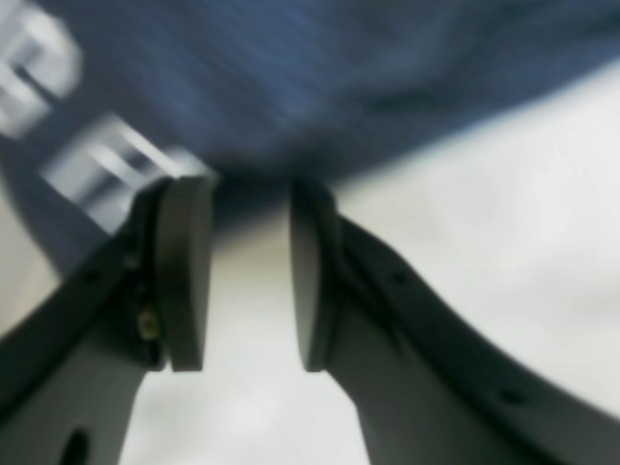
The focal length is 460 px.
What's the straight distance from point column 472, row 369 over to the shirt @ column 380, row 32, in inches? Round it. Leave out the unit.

5

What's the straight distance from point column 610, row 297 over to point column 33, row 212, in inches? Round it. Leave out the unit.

8

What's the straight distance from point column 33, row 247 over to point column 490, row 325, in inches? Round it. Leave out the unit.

7

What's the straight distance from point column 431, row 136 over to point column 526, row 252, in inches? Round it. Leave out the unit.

2

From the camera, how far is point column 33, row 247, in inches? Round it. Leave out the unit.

6

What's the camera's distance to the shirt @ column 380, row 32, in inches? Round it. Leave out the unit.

7

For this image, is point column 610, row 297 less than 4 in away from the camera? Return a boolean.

False

